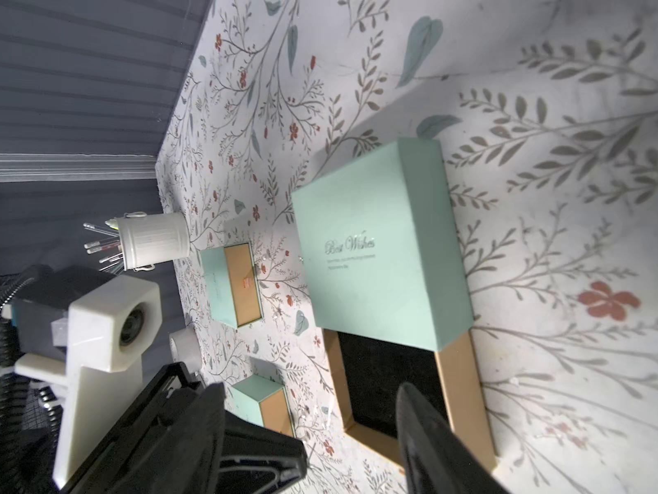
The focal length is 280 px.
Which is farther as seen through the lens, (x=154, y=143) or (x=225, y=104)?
(x=154, y=143)

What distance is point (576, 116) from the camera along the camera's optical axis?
4.30 inches

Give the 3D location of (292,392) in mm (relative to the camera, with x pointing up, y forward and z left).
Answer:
(-154, 317, 43)

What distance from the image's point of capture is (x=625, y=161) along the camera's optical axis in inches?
4.03

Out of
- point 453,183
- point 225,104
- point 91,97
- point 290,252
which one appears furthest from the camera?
point 91,97

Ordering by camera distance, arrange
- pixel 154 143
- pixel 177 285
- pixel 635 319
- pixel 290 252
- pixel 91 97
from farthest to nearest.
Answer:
pixel 177 285 → pixel 154 143 → pixel 91 97 → pixel 290 252 → pixel 635 319

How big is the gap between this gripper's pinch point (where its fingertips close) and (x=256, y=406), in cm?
25.4

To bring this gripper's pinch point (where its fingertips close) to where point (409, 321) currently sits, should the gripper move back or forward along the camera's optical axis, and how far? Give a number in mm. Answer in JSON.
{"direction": "forward", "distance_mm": 42}

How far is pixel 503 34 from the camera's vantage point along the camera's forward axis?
4.76 inches

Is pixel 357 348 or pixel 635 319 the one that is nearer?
pixel 635 319

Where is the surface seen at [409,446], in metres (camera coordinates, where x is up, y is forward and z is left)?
(-0.057, 0.088, -0.024)

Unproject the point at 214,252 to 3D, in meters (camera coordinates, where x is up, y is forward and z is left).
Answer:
(-0.006, 0.335, 0.142)

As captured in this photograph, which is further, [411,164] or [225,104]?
[225,104]

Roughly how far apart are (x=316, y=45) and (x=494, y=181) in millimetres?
156

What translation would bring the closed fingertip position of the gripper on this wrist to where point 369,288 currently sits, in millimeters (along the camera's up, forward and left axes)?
(28, 58, -27)

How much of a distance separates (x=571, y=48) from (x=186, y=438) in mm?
174

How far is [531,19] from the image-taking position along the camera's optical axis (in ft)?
0.373

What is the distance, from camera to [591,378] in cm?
11.9

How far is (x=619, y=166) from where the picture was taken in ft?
0.341

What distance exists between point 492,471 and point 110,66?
0.631 metres

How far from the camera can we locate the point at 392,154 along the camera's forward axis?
0.425 ft

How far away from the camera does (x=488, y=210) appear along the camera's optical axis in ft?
0.450

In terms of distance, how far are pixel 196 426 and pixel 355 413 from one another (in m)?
0.156

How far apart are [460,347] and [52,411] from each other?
8.06 inches

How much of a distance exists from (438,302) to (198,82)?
1.394 feet

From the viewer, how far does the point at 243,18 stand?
0.887 ft

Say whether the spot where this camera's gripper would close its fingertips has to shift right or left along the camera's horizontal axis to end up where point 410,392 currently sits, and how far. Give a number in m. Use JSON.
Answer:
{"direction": "right", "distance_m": 0.031}
